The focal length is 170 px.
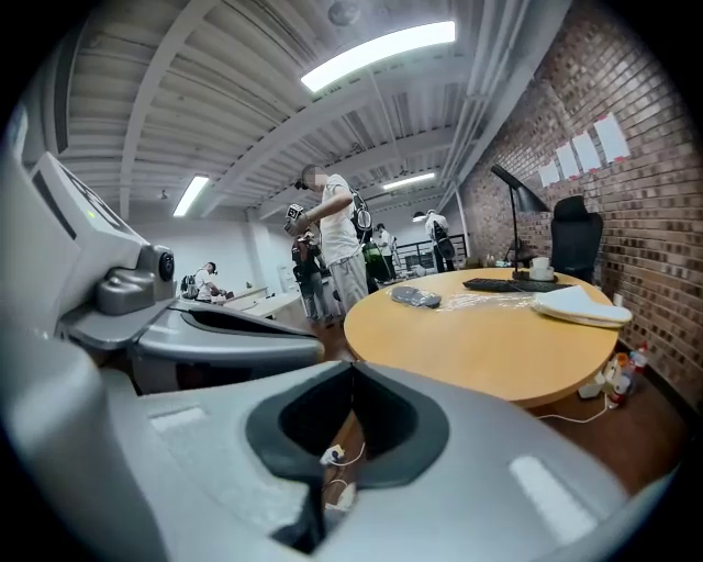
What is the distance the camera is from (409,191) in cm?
472.9

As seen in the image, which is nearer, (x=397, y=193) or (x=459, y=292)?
(x=459, y=292)

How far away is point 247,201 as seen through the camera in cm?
369.1

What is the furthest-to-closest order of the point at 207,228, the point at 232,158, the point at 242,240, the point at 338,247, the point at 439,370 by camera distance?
1. the point at 242,240
2. the point at 207,228
3. the point at 232,158
4. the point at 338,247
5. the point at 439,370

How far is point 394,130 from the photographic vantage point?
2302 millimetres

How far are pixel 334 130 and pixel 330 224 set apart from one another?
7.223ft

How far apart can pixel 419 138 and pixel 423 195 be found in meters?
2.452

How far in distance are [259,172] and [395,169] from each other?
322.6 cm

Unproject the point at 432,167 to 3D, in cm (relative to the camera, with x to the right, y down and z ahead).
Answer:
(218.3, -314.8, 381.9)

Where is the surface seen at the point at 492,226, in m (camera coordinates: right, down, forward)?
(2.802, -1.093, 2.678)

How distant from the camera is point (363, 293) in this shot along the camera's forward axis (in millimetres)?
1277

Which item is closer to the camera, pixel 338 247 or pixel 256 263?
pixel 338 247

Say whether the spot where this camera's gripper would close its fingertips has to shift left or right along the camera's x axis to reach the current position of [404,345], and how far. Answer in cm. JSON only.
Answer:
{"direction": "right", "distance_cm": 13.2}

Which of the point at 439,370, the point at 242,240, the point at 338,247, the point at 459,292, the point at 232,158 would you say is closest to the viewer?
the point at 439,370

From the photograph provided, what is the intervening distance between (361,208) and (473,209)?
3.758 m

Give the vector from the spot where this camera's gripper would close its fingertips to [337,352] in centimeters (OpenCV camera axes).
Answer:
(-17.4, 78.8, 173.3)

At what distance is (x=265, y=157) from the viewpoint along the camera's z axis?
6.376 ft

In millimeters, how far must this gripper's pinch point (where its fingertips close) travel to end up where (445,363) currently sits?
275

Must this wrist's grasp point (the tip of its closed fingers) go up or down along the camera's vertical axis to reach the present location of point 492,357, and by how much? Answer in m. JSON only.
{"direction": "down", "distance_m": 0.094}

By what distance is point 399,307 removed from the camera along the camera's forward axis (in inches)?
24.78

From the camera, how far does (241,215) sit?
13.119ft

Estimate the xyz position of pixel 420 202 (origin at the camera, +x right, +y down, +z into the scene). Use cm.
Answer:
(211.1, -248.2, 475.9)

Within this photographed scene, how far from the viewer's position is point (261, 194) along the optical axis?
3634mm

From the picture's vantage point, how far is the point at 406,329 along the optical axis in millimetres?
451

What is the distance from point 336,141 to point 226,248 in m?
3.568

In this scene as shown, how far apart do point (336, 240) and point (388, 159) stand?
2.691m

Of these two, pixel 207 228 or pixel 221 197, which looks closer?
pixel 221 197
